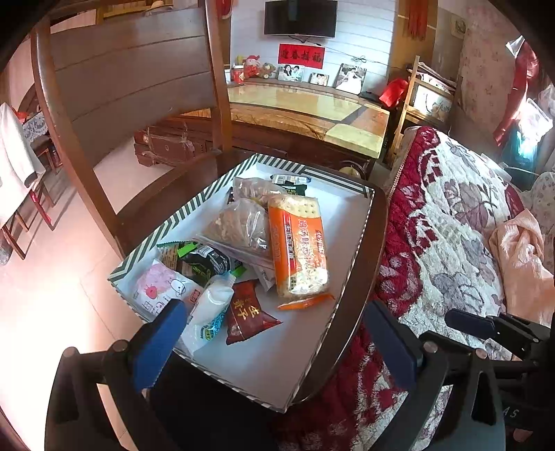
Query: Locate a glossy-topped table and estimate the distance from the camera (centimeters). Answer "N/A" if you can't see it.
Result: column 305, row 107, 73.6 centimetres
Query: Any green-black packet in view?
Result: yes
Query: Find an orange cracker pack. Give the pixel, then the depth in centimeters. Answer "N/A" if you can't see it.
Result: column 298, row 243, 20.6 centimetres
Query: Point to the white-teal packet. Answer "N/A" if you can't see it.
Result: column 211, row 312
